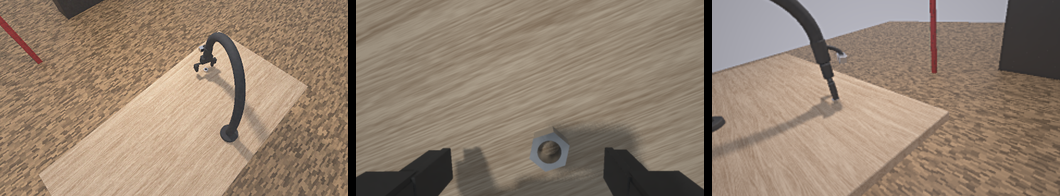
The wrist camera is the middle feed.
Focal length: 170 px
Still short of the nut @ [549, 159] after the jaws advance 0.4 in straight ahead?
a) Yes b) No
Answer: a
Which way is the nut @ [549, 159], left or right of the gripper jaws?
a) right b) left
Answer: a
